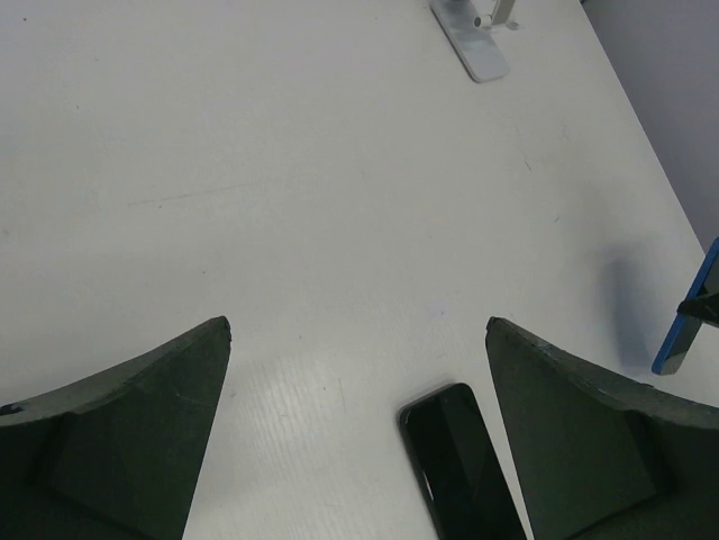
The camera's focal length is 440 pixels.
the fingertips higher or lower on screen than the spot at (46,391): Higher.
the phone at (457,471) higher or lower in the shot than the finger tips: Lower.
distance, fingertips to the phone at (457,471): 234 mm.
